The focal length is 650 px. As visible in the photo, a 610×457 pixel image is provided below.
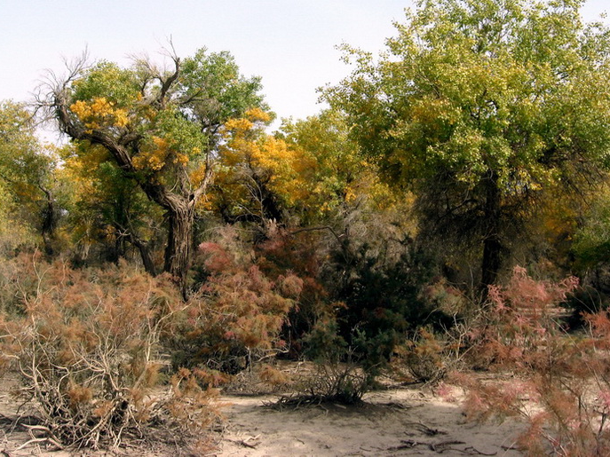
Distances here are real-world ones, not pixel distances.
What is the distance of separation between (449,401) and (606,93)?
7.52 m

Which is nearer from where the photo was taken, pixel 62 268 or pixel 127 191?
pixel 62 268

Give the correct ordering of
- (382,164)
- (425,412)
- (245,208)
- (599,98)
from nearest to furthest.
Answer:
(425,412), (599,98), (382,164), (245,208)

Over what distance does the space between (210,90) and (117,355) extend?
17.4 metres

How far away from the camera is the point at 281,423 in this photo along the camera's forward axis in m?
9.58

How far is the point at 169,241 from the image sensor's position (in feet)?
70.3

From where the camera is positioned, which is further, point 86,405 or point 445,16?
point 445,16

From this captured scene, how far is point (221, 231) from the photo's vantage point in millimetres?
21344

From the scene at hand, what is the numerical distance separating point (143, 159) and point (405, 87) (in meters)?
10.6

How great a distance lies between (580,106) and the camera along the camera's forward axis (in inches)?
512

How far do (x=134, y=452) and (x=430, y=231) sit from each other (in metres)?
9.95

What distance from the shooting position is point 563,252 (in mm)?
25038

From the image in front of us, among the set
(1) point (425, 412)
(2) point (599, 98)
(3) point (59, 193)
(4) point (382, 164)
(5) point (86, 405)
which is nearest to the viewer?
(5) point (86, 405)

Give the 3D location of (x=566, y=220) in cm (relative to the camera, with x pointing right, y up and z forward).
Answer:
(907, 28, 2309)

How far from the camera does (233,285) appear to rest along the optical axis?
1211 cm

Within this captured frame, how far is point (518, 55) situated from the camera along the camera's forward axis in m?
14.3

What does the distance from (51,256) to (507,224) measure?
2301 cm

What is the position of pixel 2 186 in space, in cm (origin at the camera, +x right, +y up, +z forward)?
(-1378, 190, 2917)

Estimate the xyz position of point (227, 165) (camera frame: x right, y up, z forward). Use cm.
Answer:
(-317, 258, 2660)

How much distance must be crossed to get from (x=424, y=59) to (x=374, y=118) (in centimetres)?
181

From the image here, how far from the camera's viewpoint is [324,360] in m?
10.3

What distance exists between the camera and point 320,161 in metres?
26.7

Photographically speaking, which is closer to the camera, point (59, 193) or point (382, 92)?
point (382, 92)
